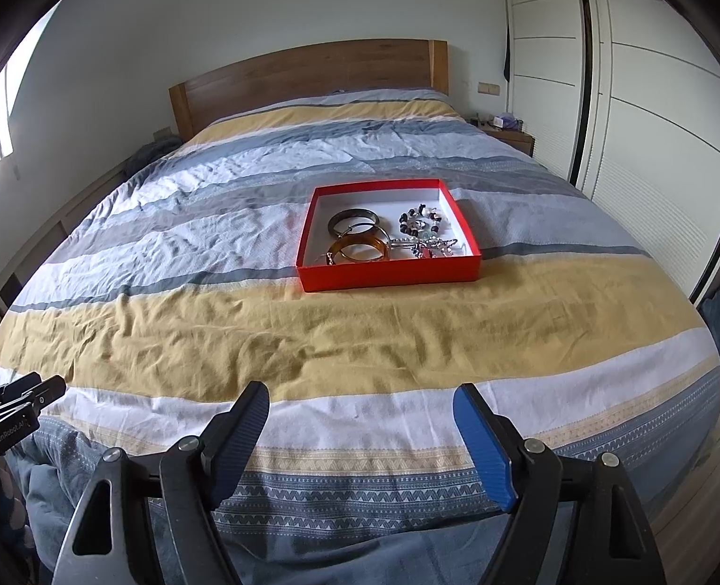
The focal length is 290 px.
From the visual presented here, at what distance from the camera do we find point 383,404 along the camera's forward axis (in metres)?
0.22

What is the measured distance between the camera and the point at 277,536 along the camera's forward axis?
0.480 ft

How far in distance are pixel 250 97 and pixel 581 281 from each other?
198.6cm

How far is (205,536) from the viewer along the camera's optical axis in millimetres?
36

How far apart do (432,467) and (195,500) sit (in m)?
0.17

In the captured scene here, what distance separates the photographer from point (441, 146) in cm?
78.7

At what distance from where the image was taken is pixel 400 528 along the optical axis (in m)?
0.15

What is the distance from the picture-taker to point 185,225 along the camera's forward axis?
49.5 centimetres

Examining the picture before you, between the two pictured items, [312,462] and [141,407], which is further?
[141,407]

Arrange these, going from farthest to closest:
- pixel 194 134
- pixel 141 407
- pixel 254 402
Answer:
pixel 194 134 → pixel 141 407 → pixel 254 402

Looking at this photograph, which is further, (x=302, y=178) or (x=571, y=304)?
(x=302, y=178)

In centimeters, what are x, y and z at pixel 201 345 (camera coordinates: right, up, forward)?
(-16.6, -5.3, 26.9)

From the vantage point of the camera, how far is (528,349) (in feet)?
0.79

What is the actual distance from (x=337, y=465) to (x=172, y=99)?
2.28 m

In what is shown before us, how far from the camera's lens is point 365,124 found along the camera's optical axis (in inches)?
42.34

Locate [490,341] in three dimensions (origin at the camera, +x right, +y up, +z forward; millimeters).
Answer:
(122, -45, 250)

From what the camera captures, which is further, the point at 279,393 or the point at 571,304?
the point at 571,304

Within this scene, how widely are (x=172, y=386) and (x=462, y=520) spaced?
0.922 ft

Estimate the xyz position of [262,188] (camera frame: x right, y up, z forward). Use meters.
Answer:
(-0.214, 0.230, 0.587)

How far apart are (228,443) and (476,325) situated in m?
0.24

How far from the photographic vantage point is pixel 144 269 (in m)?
0.40

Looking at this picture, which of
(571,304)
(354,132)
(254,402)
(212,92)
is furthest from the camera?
(212,92)

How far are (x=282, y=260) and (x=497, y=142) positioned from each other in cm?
86.4
